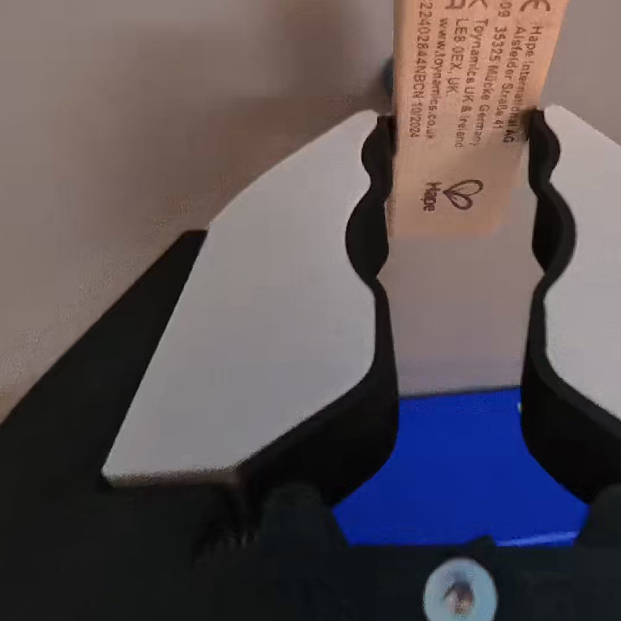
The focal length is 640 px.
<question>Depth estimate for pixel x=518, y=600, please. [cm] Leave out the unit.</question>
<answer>5.4</answer>
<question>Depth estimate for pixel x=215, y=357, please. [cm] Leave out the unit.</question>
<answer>8.2</answer>
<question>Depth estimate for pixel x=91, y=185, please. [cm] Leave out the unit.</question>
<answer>29.7</answer>
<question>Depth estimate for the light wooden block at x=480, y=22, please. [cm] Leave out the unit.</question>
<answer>10.1</answer>
